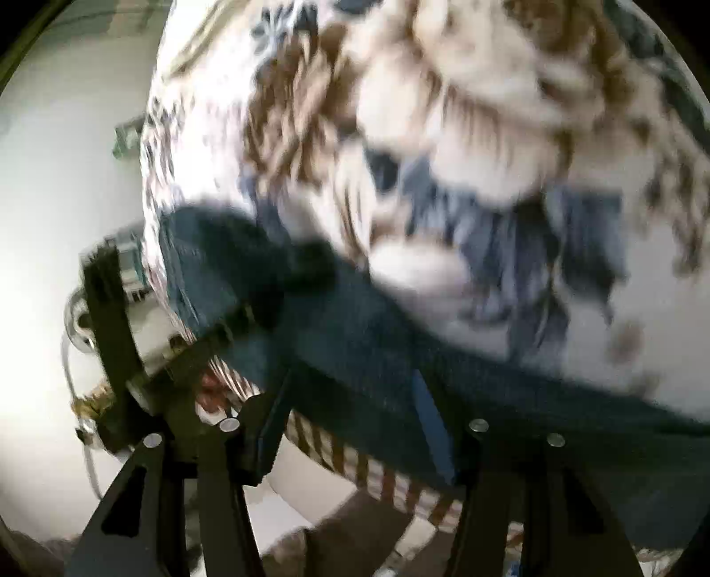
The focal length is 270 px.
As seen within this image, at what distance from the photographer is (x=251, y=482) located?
6.7 cm

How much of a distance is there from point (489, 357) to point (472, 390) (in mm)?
21

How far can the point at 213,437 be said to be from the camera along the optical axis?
73mm

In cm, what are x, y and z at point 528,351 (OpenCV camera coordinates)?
(8.6, 2.8, 11.2)

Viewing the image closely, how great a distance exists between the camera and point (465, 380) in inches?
5.32

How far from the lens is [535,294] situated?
0.103 m

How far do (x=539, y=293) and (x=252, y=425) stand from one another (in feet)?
0.431

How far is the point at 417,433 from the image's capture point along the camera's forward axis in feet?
0.546

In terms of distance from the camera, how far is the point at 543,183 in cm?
8.5

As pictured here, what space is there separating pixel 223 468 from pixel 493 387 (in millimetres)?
130

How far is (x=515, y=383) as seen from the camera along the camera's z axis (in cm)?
11.8

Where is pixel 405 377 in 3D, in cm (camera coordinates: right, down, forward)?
(3.1, 5.1, 16.0)

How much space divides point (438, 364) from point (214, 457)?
122 millimetres

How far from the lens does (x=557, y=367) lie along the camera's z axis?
0.337 ft

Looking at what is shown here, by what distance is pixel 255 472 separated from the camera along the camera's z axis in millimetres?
66

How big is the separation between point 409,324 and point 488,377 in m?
0.056

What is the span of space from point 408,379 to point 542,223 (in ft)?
0.383

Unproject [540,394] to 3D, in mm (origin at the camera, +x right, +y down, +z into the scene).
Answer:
(96, 51, 109)
